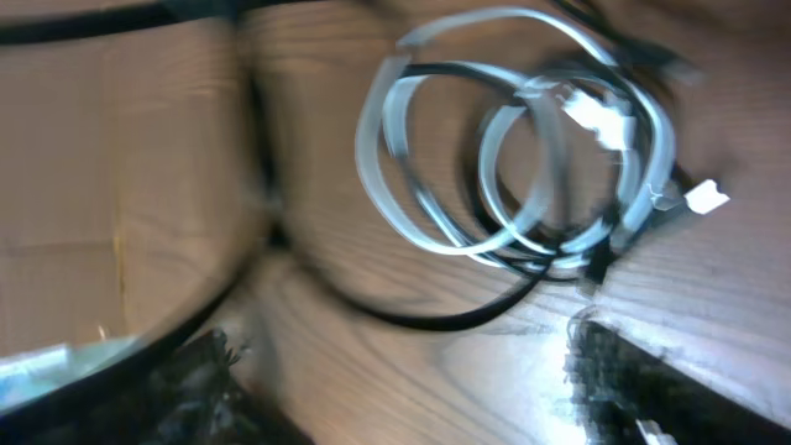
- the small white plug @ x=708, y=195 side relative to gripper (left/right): right
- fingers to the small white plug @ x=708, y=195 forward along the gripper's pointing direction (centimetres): 9.9
